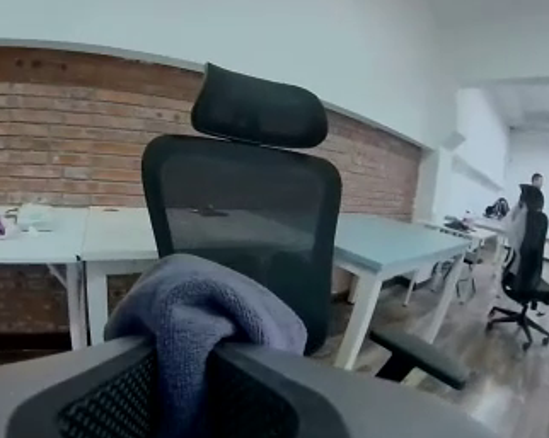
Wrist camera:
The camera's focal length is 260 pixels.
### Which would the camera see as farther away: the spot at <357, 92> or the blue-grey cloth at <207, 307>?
spot at <357, 92>

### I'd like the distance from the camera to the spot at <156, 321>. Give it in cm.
8.6

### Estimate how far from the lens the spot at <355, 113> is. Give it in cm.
166.3

